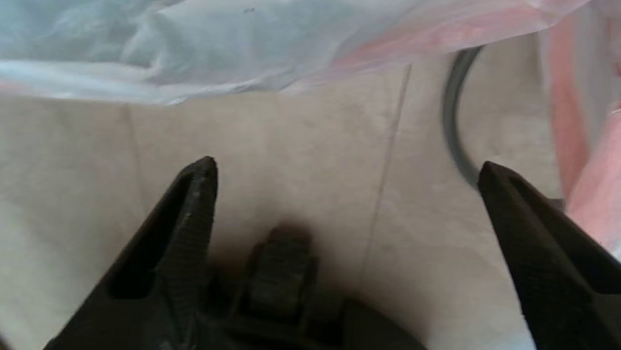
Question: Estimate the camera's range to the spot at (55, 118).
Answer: ~486 millimetres

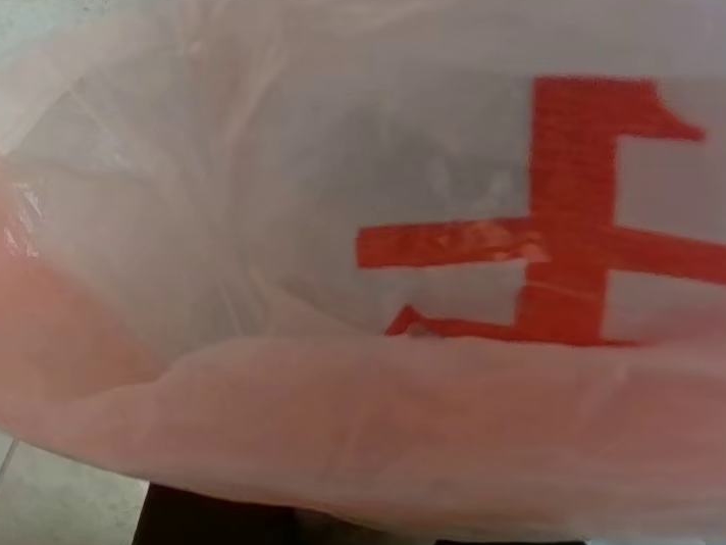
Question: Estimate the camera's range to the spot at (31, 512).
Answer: ~461 millimetres

